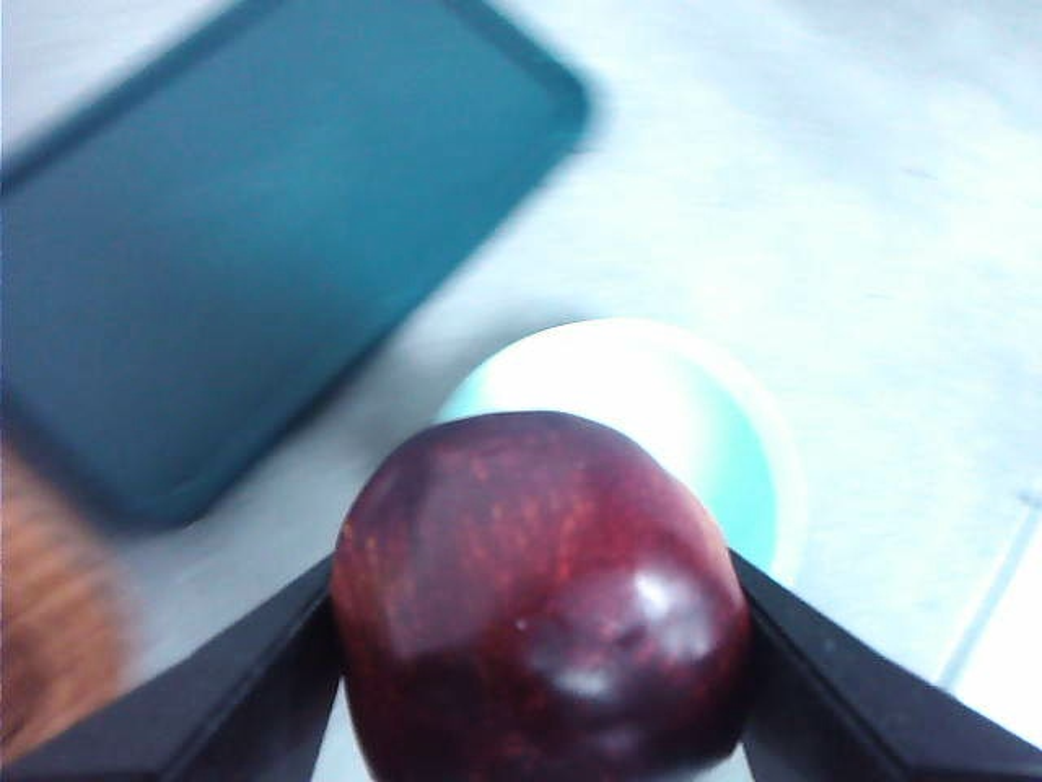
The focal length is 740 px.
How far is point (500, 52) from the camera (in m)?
0.349
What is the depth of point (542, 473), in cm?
9.8
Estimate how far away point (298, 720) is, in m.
0.099
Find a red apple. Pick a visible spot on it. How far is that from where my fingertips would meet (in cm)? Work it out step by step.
Where the fingertips would meet: pixel (539, 569), depth ≈ 12.3 cm
Red apple: pixel (541, 610), depth ≈ 8.6 cm
Ahead = object depth − fingertip depth = 8.6 − 12.3 = -3.7 cm
Right of the fingertips ≈ 0.0 cm
Down from the fingertips ≈ -0.4 cm
Total distance = √(ahead² + right² + down²) = √((-3.7)² + 0.0² + (-0.4)²) = 3.7 cm
